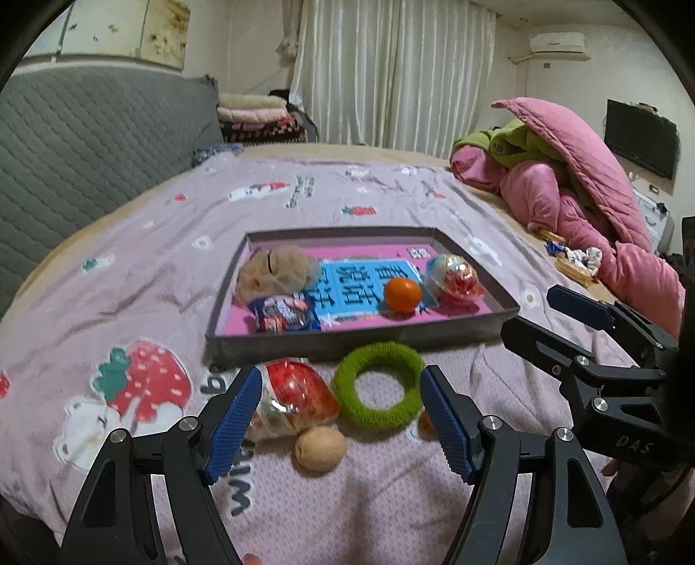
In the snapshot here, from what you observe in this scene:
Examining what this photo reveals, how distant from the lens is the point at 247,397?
98 mm

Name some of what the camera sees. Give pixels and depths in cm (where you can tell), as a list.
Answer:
- green ring (376,385)
- bed (130,270): 31.2 cm
- walnut (320,449): 14.5 cm
- red candy egg (299,400): 15.4 cm
- tan plush toy (273,274): 27.8 cm
- tray (343,343): 21.5 cm

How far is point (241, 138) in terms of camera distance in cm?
159.9

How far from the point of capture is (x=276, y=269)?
27.6cm

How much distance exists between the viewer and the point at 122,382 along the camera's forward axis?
0.176 m

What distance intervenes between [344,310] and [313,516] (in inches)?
7.68

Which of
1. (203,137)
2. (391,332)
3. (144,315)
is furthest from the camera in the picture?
(203,137)

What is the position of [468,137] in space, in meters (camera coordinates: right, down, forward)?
(0.546, -0.703, 0.929)

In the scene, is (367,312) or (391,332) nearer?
(391,332)

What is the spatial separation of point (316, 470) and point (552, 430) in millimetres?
200

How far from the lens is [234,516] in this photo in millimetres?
115

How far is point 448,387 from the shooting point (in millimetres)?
95

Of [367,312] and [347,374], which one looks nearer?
[347,374]

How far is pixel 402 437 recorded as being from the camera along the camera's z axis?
175 millimetres

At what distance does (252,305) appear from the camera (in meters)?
0.244

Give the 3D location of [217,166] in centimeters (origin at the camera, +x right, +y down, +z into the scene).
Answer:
(-45.5, -47.7, 81.3)

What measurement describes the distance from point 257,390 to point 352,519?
0.340 ft

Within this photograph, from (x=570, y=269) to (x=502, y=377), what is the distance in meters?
0.370
